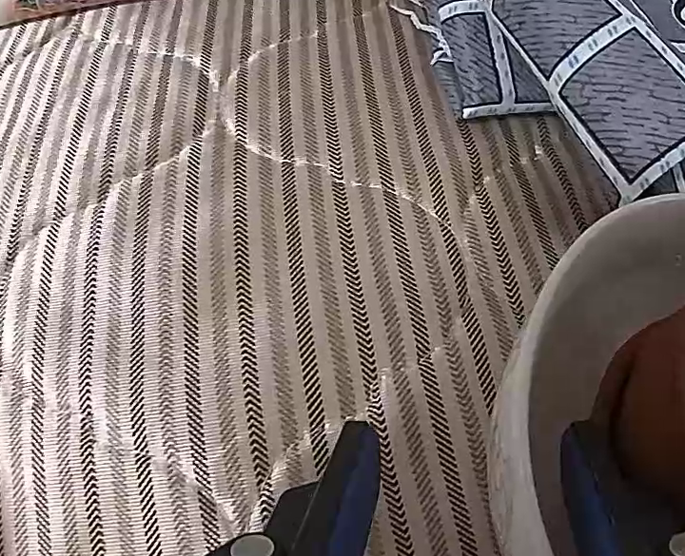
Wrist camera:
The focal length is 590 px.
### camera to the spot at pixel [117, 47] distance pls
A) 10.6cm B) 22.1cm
B) 22.1cm

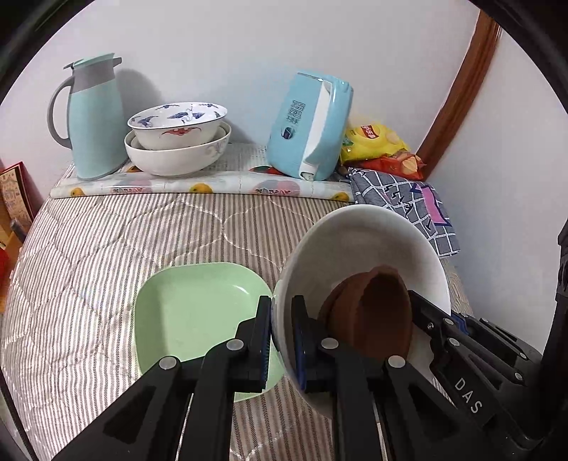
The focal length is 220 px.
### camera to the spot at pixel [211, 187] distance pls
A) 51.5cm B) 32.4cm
B) 32.4cm

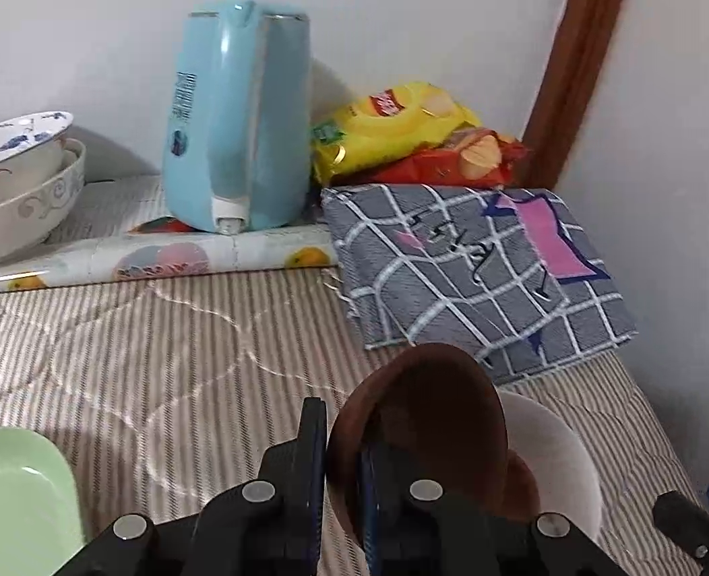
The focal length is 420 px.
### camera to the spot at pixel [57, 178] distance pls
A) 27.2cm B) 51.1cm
A) 27.2cm

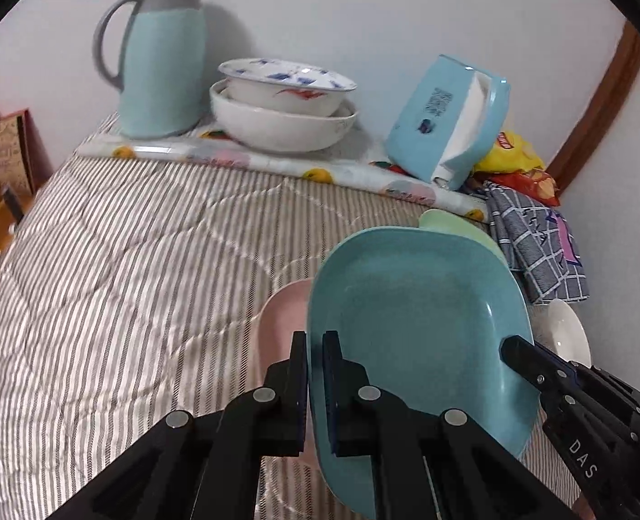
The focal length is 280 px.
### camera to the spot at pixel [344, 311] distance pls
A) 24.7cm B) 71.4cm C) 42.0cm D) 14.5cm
D) 14.5cm

